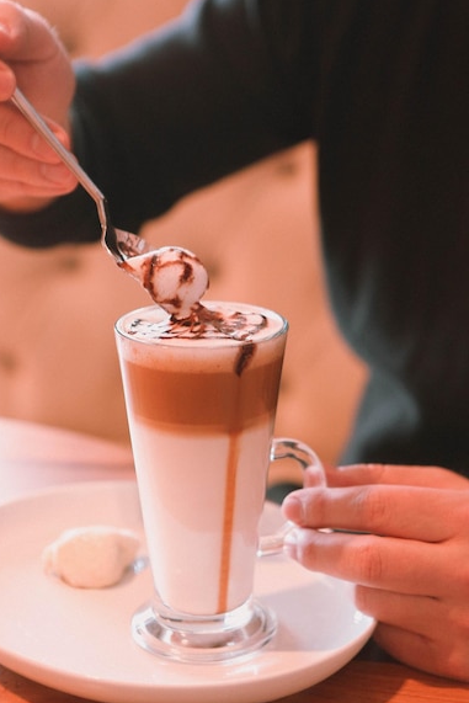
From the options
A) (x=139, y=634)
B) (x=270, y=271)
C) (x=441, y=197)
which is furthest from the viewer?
(x=270, y=271)

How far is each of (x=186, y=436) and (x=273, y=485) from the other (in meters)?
0.55

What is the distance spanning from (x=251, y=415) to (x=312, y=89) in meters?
0.66

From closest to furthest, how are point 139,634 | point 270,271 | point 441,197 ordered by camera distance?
point 139,634, point 441,197, point 270,271

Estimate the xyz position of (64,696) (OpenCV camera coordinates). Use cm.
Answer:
(-9, 18, 44)

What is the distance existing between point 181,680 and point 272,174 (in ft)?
3.10

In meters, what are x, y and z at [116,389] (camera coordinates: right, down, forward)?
(-0.20, 0.07, 1.43)

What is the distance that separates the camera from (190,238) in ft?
4.28

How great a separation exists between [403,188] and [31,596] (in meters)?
0.60

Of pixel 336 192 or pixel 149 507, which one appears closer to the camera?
pixel 149 507

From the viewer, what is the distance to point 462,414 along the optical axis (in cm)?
86

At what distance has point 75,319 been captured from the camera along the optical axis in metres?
1.37

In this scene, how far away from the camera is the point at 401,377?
89cm

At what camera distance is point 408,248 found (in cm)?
90

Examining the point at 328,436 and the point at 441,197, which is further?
the point at 328,436

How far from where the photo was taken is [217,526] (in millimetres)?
476

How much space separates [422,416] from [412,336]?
0.09 m

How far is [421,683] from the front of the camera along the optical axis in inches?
18.3

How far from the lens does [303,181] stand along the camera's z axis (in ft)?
4.09

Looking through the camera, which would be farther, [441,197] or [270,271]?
[270,271]

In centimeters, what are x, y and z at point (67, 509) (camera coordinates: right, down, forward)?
(-13, 12, 62)

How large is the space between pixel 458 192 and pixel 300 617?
0.53m

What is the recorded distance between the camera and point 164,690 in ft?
1.32
